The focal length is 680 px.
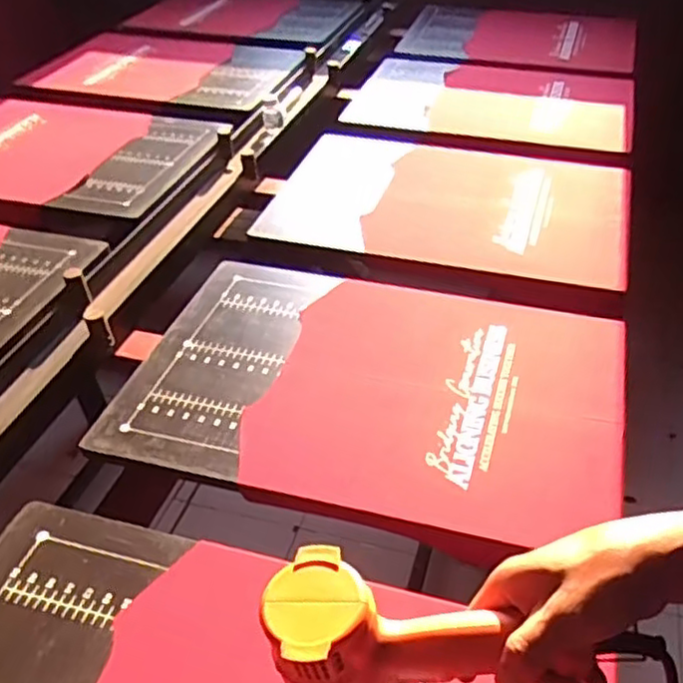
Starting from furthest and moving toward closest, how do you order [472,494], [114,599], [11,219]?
1. [11,219]
2. [472,494]
3. [114,599]

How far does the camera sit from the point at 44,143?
5.208 ft

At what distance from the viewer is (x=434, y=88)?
1.786 m

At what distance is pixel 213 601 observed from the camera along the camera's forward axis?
0.616 metres

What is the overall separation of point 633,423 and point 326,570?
1864 mm

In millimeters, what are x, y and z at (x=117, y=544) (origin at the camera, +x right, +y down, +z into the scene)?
(-227, 207, 681)

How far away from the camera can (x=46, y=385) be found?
0.870 metres

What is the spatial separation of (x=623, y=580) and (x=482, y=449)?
1.405 feet

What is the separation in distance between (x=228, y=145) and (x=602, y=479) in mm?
1001

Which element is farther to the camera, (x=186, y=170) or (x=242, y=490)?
(x=186, y=170)

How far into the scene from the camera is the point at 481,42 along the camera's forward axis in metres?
2.152

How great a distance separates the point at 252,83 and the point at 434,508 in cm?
141.9

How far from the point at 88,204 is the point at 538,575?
3.806 ft

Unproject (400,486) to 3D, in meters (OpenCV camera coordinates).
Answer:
(0.064, 0.158, 0.720)

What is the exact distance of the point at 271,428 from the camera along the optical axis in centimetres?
78.7

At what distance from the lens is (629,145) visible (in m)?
1.606

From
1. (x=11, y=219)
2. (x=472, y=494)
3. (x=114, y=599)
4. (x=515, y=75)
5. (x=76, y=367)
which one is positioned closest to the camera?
(x=114, y=599)

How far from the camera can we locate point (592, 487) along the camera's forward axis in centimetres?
72.8

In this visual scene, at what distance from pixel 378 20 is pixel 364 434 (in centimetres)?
168.5

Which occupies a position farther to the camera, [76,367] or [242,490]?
[76,367]

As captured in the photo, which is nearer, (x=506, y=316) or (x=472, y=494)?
(x=472, y=494)

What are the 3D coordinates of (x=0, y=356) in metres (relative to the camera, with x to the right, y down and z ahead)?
(-0.460, 0.023, 0.943)

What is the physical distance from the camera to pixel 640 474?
2.008m
